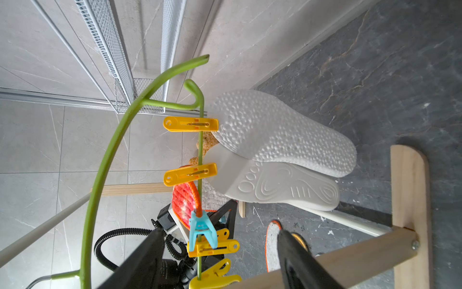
To line up with the teal clip located at x=200, y=230, the gripper must shift left.
The forward distance from the fingertips along the gripper's axis to the teal clip located at x=200, y=230 is 5 centimetres.
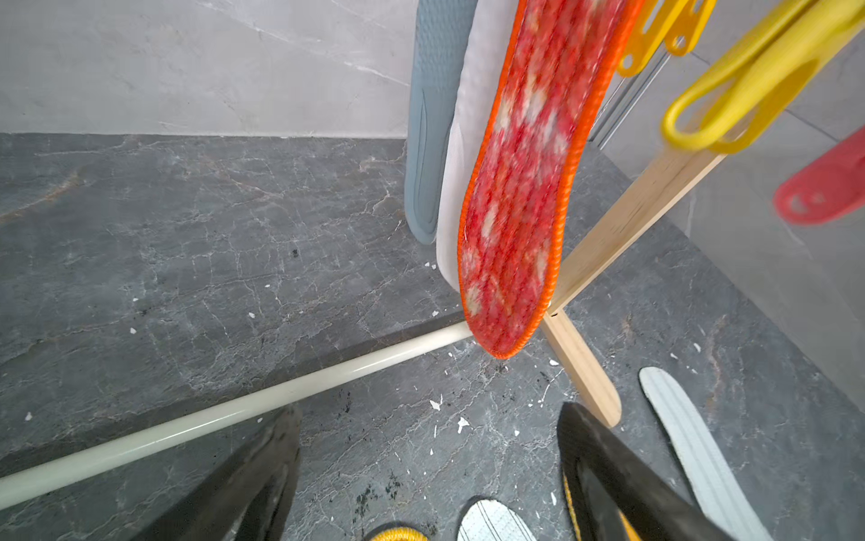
To line up with the red-white mottled insole located at x=519, y=187, the gripper must shift right.
The forward distance from the fingertips along the gripper's axis to the white insole located at x=456, y=187 is 14 centimetres.
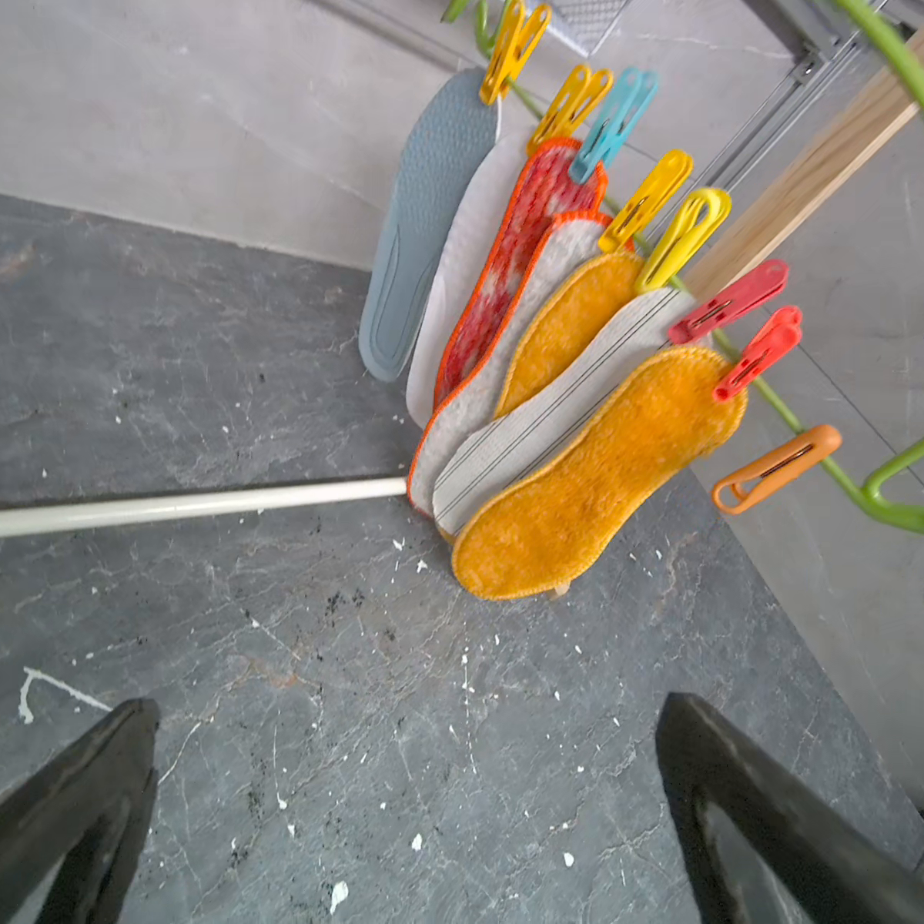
To line up with the clipped insoles located at x=592, y=495, the gripper must shift right.
The forward distance from the fingertips along the gripper's axis to the clipped insoles located at x=592, y=495 is 21 centimetres.
